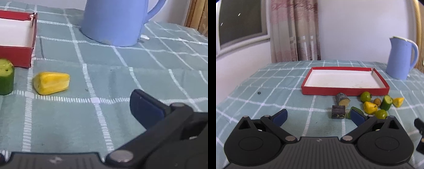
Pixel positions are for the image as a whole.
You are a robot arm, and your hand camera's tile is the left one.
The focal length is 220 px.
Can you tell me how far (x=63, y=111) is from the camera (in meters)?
0.282

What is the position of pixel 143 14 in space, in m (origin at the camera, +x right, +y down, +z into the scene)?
(0.100, -0.163, 0.525)

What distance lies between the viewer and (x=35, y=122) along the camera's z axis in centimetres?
25.1

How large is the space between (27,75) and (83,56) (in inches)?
5.31

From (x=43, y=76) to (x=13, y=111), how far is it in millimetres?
62

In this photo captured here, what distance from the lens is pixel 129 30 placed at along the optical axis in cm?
52.0

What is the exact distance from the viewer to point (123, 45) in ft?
1.742

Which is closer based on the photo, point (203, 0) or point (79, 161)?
point (79, 161)

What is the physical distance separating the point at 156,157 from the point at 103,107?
248 millimetres

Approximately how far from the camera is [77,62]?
0.408 metres

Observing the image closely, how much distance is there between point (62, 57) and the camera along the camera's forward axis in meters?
0.409

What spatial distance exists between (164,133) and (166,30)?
75.3 cm

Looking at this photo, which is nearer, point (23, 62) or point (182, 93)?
point (23, 62)

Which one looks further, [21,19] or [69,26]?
[69,26]

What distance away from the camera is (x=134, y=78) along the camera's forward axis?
0.403 metres

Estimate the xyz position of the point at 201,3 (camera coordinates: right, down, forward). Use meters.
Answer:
(0.455, -0.330, 0.911)

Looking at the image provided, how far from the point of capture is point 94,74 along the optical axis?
382 millimetres
